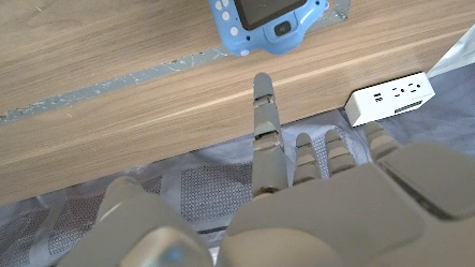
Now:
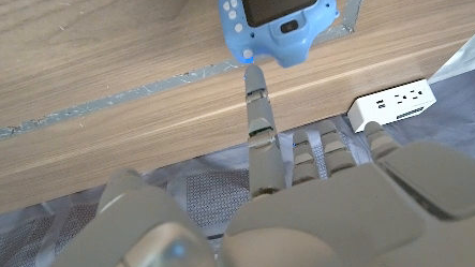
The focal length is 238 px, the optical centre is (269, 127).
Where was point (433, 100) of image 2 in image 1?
[432, 93]
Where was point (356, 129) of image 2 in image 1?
[353, 123]
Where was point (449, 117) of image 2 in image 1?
[448, 111]
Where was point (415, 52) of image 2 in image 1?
[412, 42]
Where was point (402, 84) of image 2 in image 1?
[400, 77]
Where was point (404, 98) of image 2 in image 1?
[402, 91]
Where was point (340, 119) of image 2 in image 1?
[337, 113]
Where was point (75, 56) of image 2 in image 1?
[56, 40]
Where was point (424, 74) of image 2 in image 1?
[422, 67]
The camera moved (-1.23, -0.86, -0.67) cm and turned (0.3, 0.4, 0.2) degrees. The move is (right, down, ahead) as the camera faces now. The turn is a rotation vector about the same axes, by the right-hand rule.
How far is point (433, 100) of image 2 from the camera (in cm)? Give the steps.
Same point in image 1: (432, 93)
Lens distortion: small
Corrected for the turn = (432, 93) rotated by (-0.3, -0.4, -0.2) degrees = (429, 94)
Shift in y = 94 - 100 = -6 px, too small to triangulate
Depth: about 44.4 cm
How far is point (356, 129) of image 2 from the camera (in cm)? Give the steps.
Same point in image 1: (353, 123)
Lens distortion: small
Corrected for the turn = (353, 123) rotated by (-0.3, -0.4, -0.2) degrees = (351, 124)
Shift in x = 351 - 356 = -5 px, too small to triangulate
Depth: about 48.5 cm
